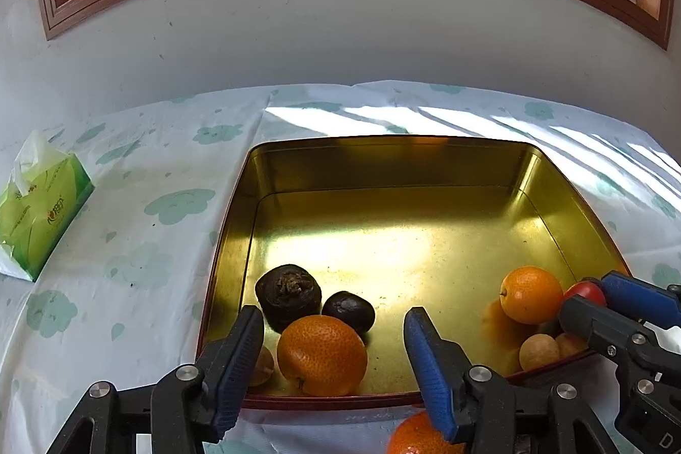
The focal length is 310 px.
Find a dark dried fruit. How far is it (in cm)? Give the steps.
Pixel: (343, 305)
Edge pixels: (328, 298), (373, 323)
Apparent span = √((373 − 328)² + (323 − 298)²) = 51 px
Actual span ≈ 2.7 cm
Depth = focal length × actual span ÷ apparent span = 310 × 2.7 ÷ 51 = 16.4 cm
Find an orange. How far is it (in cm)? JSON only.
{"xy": [320, 353], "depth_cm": 12.2}
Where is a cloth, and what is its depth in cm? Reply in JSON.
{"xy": [182, 158], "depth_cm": 30.6}
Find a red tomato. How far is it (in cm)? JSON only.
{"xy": [585, 289], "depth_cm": 12.2}
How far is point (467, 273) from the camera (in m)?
0.192
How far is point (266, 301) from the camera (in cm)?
16.4
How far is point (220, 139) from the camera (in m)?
0.327
